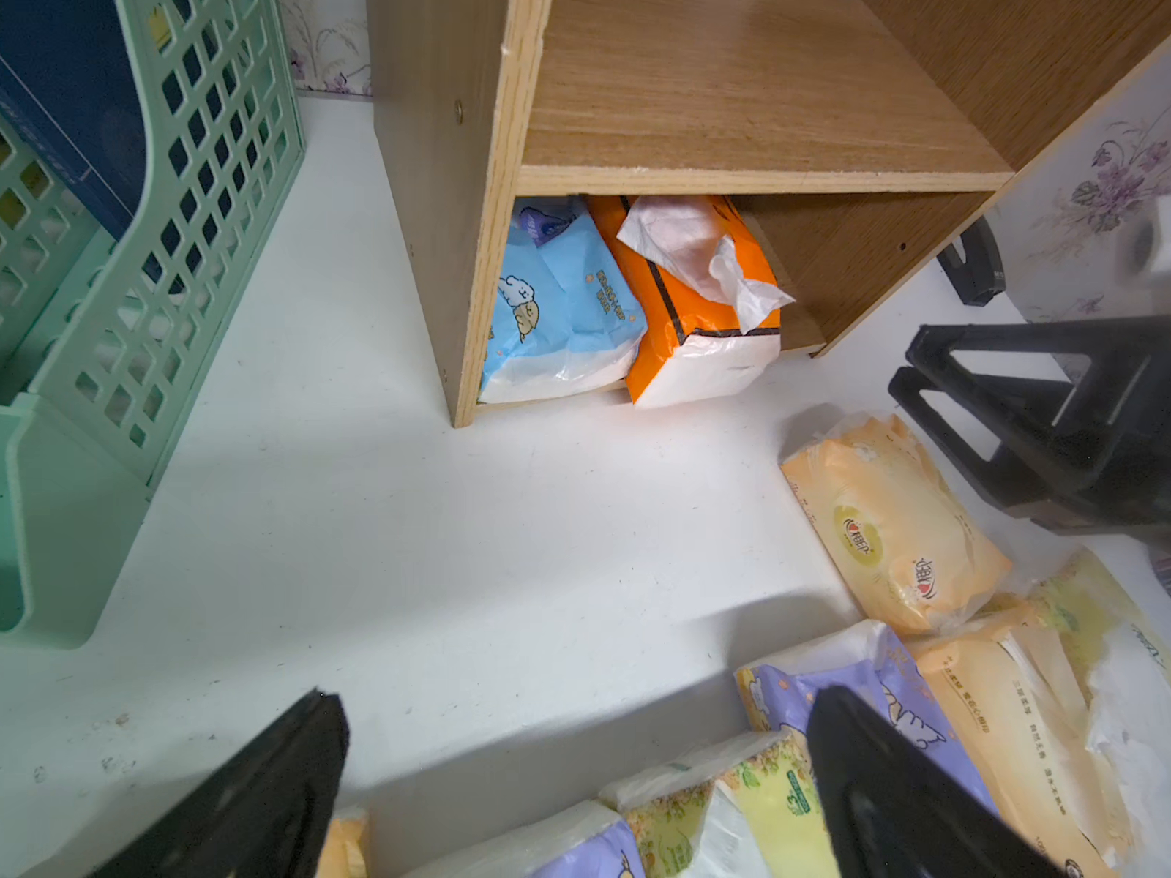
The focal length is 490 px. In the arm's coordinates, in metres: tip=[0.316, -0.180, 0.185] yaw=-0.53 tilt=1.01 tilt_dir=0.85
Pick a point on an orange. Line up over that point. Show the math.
Orange: pixel (692, 305)
Spot straight below the gripper: (479, 723)
Gap right in the image ≈ 0.091 m
Gap up in the image ≈ 0.193 m
Image right, in the arm's axes = (cos(yaw), sin(yaw)) = (cos(-0.53), sin(-0.53)) = (0.863, -0.506)
Image up, in the arm's axes = (-sin(yaw), cos(yaw)) = (0.506, 0.863)
Move = gap right × image right + gap up × image up = 0.091 × (0.863, -0.506) + 0.193 × (0.506, 0.863) = (0.176, 0.121) m
Goal = tip + move = (0.316, -0.180) + (0.176, 0.121) = (0.492, -0.059) m
Distance to move = √(0.176² + 0.121²) = 0.214 m
Lined up before moving (within 0.02 m)? 0.214 ≥ 0.02, so no
